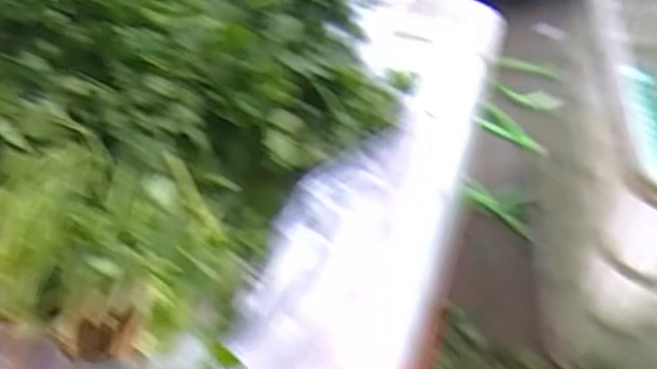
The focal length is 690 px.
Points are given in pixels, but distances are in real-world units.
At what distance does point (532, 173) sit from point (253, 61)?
541 millimetres

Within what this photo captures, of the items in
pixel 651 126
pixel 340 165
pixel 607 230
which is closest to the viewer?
pixel 340 165

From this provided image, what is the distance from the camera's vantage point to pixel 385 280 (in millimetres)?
434

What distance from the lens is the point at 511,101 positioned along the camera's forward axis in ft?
3.40

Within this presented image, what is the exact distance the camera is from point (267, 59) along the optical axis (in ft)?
1.49

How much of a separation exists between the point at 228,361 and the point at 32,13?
291 millimetres

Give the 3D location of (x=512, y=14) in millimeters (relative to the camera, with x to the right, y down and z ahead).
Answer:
(313, -293, 1208)

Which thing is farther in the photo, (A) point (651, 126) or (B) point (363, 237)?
(A) point (651, 126)

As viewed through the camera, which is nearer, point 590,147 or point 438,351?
point 590,147

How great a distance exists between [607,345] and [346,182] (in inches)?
15.28

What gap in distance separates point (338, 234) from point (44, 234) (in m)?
0.17

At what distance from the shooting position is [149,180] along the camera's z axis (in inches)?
16.53

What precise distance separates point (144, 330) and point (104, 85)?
17.7 centimetres

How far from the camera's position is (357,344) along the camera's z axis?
42.4 cm

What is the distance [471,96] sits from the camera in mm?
600

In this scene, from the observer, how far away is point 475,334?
0.76 meters

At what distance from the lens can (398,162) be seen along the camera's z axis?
0.44 m

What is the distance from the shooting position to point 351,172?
0.42 m

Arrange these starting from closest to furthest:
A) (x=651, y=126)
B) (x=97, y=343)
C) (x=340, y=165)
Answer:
1. (x=97, y=343)
2. (x=340, y=165)
3. (x=651, y=126)

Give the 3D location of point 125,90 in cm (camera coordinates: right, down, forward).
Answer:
(-13.7, -6.3, 45.3)

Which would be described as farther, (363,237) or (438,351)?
(438,351)

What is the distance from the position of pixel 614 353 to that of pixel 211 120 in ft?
1.50

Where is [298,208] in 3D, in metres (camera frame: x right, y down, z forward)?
(-0.017, 0.013, 0.386)
